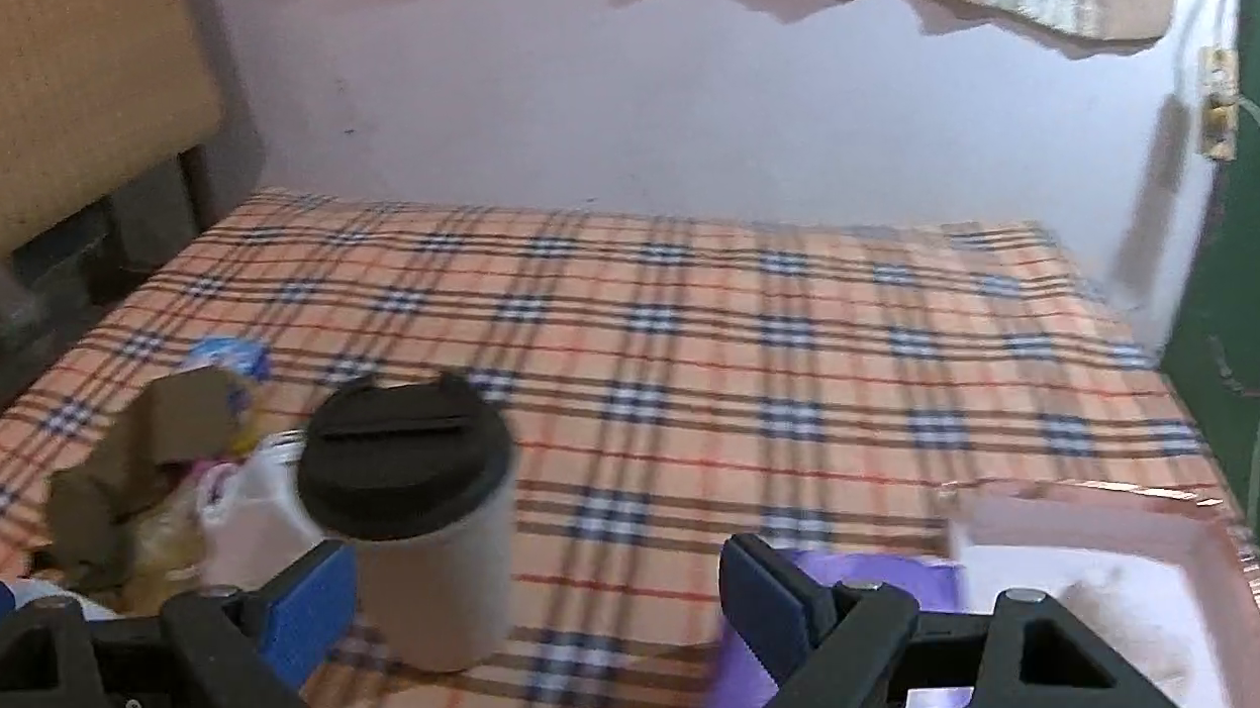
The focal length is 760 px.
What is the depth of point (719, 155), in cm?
102.2
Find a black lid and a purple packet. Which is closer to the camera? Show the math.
Black lid: at (395, 462), depth ≈ 24.9 cm
Purple packet: at (738, 694), depth ≈ 21.9 cm
Depths: 21.9 < 24.9
Answer: purple packet
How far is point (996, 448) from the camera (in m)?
0.39
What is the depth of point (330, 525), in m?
0.25
